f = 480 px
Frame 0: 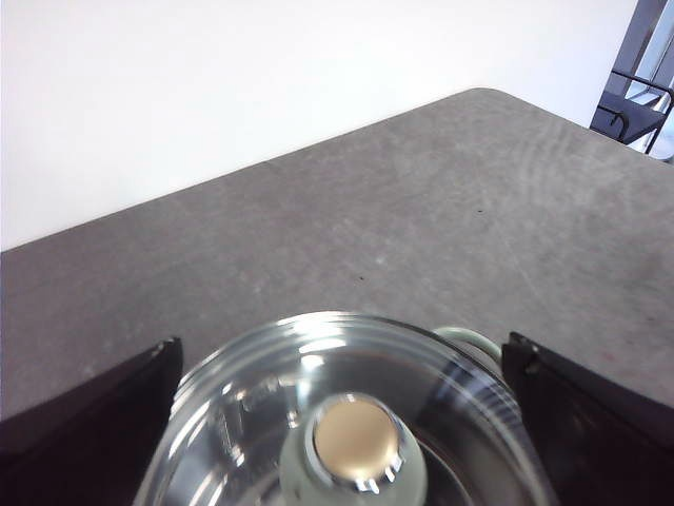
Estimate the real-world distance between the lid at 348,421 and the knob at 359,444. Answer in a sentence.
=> The direct distance between the lid at 348,421 and the knob at 359,444 works out to 1.3 centimetres.
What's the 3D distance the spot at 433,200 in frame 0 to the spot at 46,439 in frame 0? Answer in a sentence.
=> The straight-line distance between the spot at 433,200 in frame 0 and the spot at 46,439 in frame 0 is 65.1 centimetres.
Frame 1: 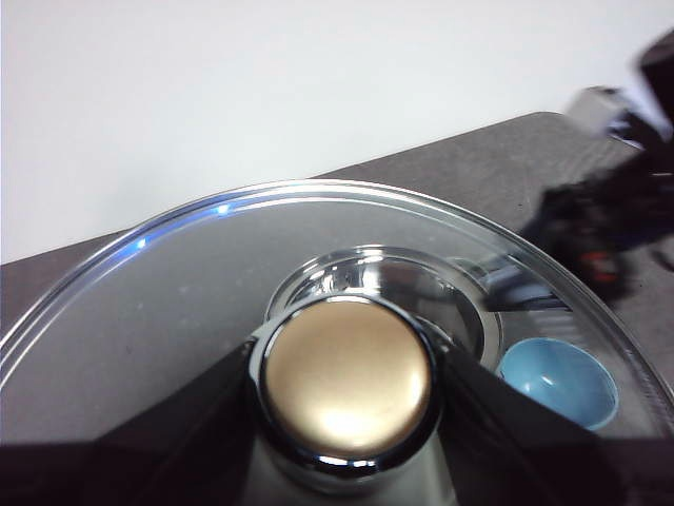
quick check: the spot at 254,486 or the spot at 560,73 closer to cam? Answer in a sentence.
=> Of the spot at 254,486 and the spot at 560,73, the camera is closer to the spot at 254,486.
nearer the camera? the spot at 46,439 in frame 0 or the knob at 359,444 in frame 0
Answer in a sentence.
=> Of the spot at 46,439 in frame 0 and the knob at 359,444 in frame 0, nearest the camera position is the spot at 46,439 in frame 0.
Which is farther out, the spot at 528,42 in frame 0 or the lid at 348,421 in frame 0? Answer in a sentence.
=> Seen from the camera, of the spot at 528,42 in frame 0 and the lid at 348,421 in frame 0 the further one is the spot at 528,42 in frame 0.
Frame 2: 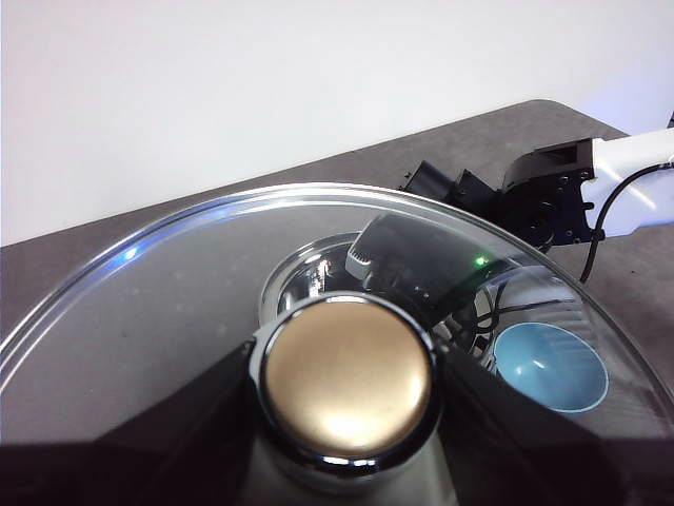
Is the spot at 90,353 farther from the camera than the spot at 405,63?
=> No
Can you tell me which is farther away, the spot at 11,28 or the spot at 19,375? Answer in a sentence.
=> Comparing how far the spot at 11,28 and the spot at 19,375 are from the camera, the farther is the spot at 11,28.
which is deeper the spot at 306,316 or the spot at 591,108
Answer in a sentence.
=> Ranking the spot at 306,316 and the spot at 591,108 by depth, the farther comes out as the spot at 591,108.
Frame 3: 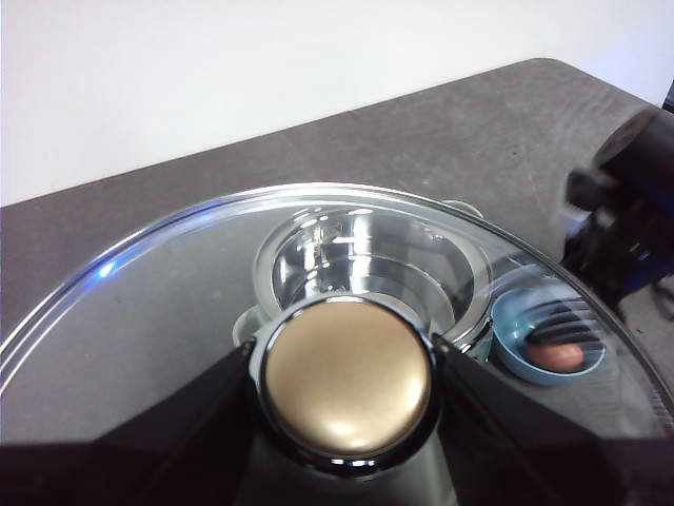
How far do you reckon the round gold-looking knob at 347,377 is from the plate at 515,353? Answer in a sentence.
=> The straight-line distance between the round gold-looking knob at 347,377 and the plate at 515,353 is 45.2 centimetres.
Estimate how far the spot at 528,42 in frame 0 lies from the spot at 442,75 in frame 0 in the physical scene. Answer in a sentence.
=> The vector from the spot at 442,75 in frame 0 to the spot at 528,42 in frame 0 has a length of 25.9 centimetres.
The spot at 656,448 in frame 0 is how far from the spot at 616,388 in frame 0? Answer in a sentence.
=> The distance of the spot at 616,388 in frame 0 from the spot at 656,448 in frame 0 is about 2.1 centimetres.
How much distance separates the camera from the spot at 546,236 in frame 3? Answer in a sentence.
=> Relative to the camera, the spot at 546,236 in frame 3 sits at a depth of 69.2 centimetres.
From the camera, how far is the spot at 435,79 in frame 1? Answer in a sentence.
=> From where the picture was taken, the spot at 435,79 in frame 1 is about 97.9 centimetres away.
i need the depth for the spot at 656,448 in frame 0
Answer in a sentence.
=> Along the camera's viewing axis, the spot at 656,448 in frame 0 is 7.8 centimetres out.
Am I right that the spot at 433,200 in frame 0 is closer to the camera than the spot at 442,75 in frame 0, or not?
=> Yes
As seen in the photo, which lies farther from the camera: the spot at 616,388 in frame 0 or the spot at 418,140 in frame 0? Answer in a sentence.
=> Between the spot at 616,388 in frame 0 and the spot at 418,140 in frame 0, the one lying at greater depth is the spot at 418,140 in frame 0.
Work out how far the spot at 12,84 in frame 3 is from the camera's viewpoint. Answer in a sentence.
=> The camera sees the spot at 12,84 in frame 3 at a depth of 66.8 centimetres.
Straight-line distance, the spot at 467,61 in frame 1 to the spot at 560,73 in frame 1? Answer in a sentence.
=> The segment joining the spot at 467,61 in frame 1 and the spot at 560,73 in frame 1 has a length of 30.0 centimetres.
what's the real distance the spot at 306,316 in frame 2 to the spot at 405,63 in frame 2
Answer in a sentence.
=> The vector from the spot at 306,316 in frame 2 to the spot at 405,63 in frame 2 has a length of 93.0 centimetres.
